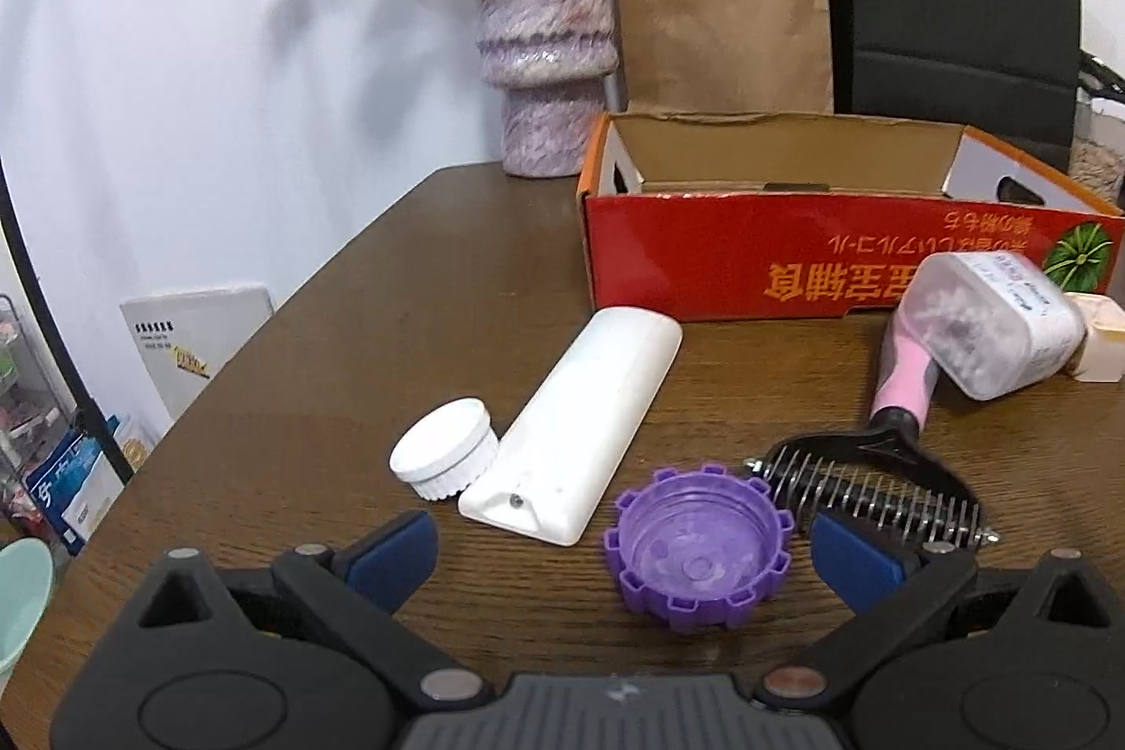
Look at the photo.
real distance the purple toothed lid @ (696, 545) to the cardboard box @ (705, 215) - 16.5 centimeters
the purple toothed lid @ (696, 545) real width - 4.8 centimeters
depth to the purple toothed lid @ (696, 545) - 15.2 centimeters
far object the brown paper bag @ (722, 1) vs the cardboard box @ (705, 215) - The brown paper bag
